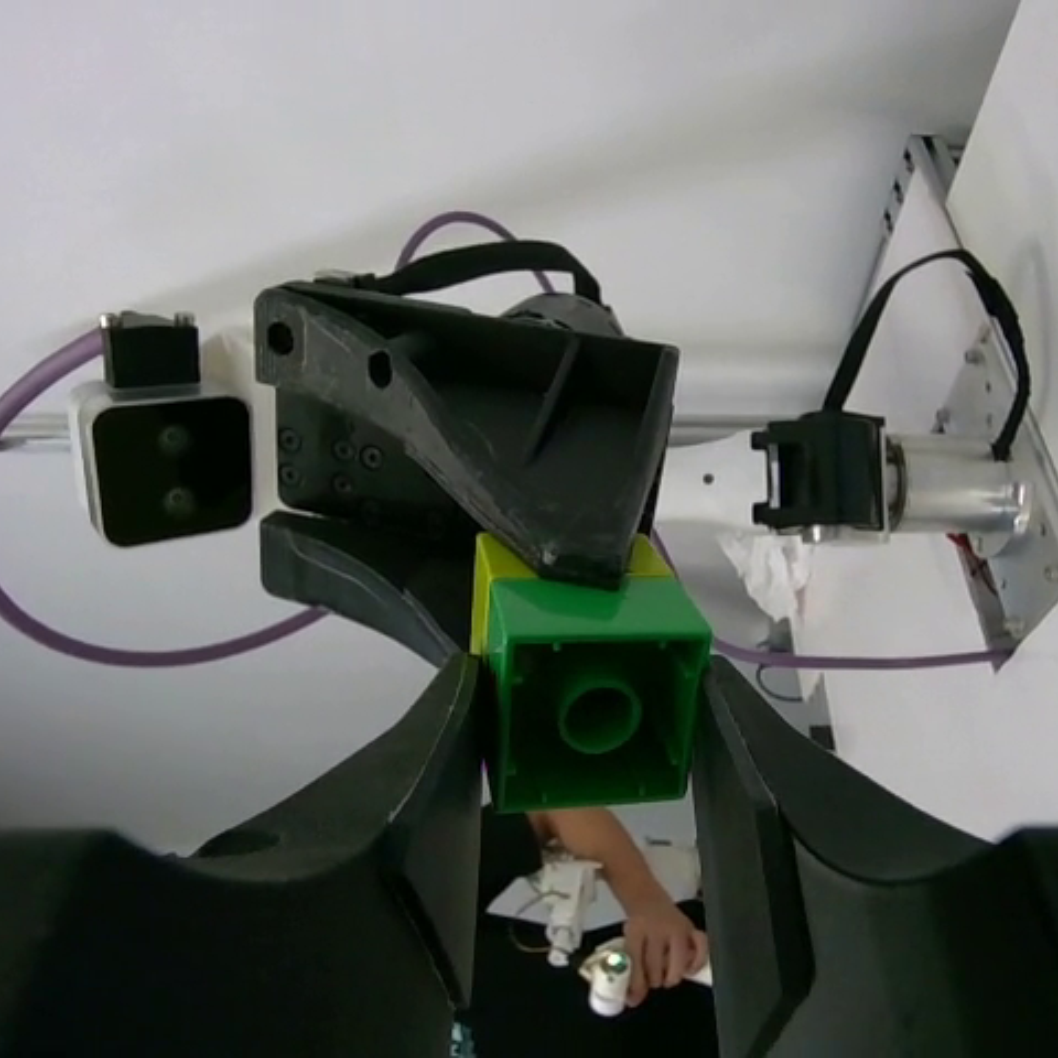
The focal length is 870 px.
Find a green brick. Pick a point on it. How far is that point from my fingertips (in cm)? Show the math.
Where the fingertips would meet: pixel (594, 666), depth ≈ 14.9 cm
Green brick: pixel (598, 671), depth ≈ 12.6 cm
Forward = object depth - fingertip depth = 12.6 - 14.9 = -2.3 cm
Right of the fingertips ≈ 0.1 cm
Down from the fingertips ≈ -0.2 cm
Total distance = √(forward² + right² + down²) = √((-2.3)² + 0.1² + (-0.2)²) = 2.3 cm
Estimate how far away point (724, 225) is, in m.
0.816
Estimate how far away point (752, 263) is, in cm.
85.2
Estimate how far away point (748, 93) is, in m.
0.709
